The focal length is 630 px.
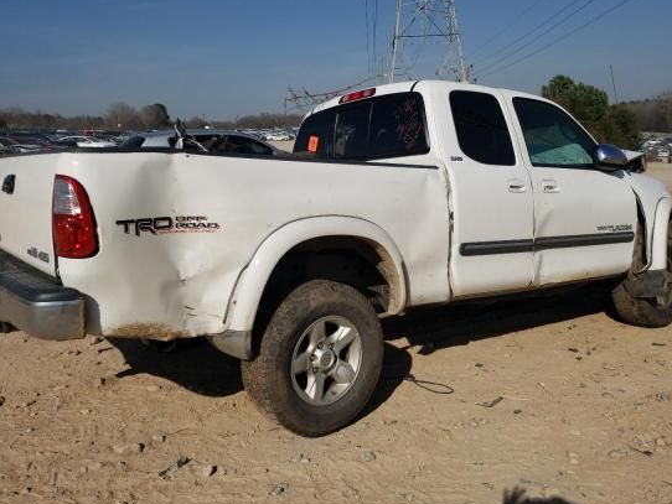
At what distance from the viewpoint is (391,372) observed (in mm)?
4451

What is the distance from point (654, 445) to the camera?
336 centimetres

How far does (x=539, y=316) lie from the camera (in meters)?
5.82

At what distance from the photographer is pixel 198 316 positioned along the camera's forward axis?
306 centimetres

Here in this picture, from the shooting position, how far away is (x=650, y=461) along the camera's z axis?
3190 millimetres

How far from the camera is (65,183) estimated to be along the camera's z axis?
2781 millimetres

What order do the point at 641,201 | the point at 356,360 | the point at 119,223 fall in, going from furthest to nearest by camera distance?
1. the point at 641,201
2. the point at 356,360
3. the point at 119,223

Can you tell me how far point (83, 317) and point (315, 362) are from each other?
4.03 ft

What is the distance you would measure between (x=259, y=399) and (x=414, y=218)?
1.37m

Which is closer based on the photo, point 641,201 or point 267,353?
point 267,353

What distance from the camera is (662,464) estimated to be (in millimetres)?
3155

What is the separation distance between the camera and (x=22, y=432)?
11.5 ft

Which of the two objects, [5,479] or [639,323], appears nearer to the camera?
[5,479]

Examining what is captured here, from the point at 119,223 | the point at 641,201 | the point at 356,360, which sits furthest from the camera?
the point at 641,201

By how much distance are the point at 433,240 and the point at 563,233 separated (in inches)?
50.8

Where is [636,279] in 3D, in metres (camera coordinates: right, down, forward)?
(2.49, 0.23, 5.20)

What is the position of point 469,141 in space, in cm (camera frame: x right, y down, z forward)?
(90, -74, 421)

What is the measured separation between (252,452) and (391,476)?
745 mm

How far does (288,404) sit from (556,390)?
1873mm

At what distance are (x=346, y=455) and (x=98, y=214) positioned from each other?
1.74m

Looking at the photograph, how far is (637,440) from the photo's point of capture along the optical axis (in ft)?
11.2

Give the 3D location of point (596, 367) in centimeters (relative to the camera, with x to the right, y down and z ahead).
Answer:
(188, 83, 453)

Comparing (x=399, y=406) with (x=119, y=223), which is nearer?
(x=119, y=223)
